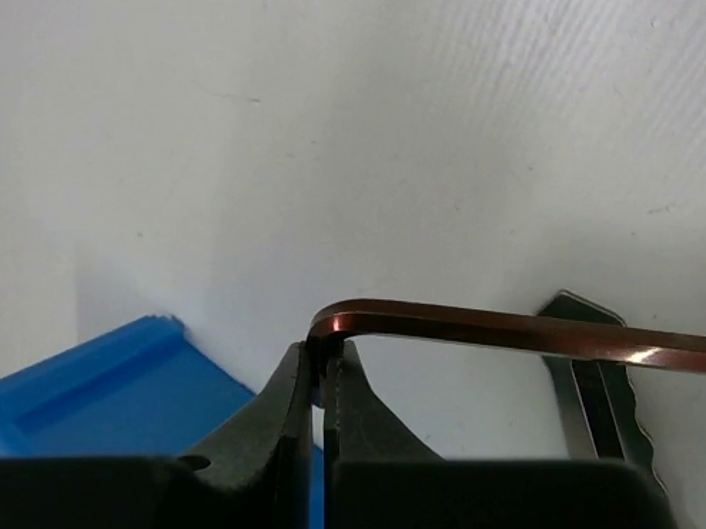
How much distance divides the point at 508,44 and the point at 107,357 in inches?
9.30

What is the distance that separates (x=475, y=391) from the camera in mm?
223

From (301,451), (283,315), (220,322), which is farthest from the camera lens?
(220,322)

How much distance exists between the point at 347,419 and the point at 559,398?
0.441 feet

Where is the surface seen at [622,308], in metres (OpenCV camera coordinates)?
(0.086, 0.014, 0.180)

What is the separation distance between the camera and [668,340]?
117mm

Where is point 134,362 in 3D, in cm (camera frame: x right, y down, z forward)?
(-11.5, 5.2, 29.4)

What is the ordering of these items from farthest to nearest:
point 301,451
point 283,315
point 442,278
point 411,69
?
point 283,315
point 442,278
point 411,69
point 301,451

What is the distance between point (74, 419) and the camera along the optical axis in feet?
0.843

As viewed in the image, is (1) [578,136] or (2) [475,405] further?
(2) [475,405]

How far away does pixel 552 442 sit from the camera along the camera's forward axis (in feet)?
0.690

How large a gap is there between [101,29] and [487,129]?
204 mm

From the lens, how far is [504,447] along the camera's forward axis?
22.4 cm

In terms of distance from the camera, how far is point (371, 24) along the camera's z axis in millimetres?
197

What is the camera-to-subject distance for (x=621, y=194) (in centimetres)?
17.0

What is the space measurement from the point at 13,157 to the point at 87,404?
19.7 centimetres

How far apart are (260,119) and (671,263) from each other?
0.163 metres

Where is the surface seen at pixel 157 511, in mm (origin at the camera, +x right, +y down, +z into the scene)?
(-11, 14, 32)

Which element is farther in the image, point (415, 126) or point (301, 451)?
point (415, 126)

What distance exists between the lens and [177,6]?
9.62 inches

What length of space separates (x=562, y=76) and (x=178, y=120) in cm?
17.6

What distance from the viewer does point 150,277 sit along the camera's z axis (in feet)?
1.061

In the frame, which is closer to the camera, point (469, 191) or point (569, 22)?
point (569, 22)
